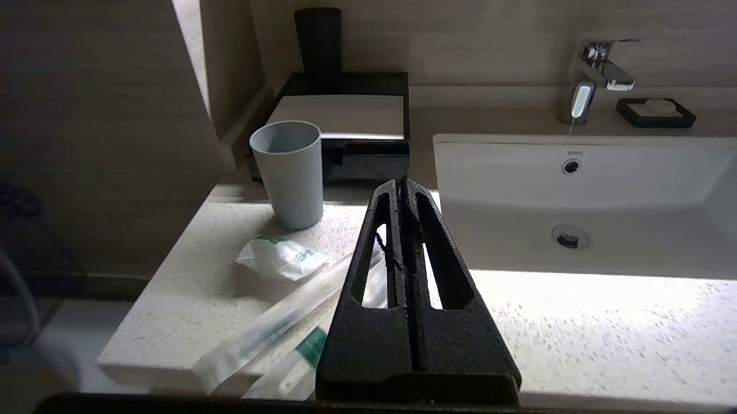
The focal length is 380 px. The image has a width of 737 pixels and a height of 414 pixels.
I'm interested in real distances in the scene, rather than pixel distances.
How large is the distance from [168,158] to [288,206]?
24.3 centimetres

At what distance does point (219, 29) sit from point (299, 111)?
0.491 feet

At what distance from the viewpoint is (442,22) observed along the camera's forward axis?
2.071 ft

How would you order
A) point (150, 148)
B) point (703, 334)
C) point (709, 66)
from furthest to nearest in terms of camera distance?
1. point (709, 66)
2. point (150, 148)
3. point (703, 334)

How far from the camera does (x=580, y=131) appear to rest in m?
0.625

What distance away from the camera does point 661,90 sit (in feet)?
2.237

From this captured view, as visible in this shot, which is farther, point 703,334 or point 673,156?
point 673,156

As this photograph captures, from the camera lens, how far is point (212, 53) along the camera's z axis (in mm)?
492

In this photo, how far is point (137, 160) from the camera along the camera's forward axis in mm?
552

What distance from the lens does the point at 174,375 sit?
1.073ft

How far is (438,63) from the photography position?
0.675 metres

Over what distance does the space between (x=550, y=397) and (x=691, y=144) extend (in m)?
0.550

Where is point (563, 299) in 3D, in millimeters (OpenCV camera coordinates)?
(187, 84, 362)

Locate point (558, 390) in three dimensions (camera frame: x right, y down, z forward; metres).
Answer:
(0.151, 0.142, 0.299)

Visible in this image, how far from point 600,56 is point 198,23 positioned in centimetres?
57.2

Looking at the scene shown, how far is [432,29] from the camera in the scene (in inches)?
25.21

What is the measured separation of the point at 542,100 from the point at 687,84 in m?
0.261

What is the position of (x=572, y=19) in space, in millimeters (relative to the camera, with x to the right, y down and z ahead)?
(335, -320, 618)

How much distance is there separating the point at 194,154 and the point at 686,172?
78.7cm

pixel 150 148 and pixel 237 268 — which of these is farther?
pixel 150 148

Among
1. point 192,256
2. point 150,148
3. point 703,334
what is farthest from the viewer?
point 150,148

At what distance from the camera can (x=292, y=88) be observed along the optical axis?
63.6cm

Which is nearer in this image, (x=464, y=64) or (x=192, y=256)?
(x=192, y=256)
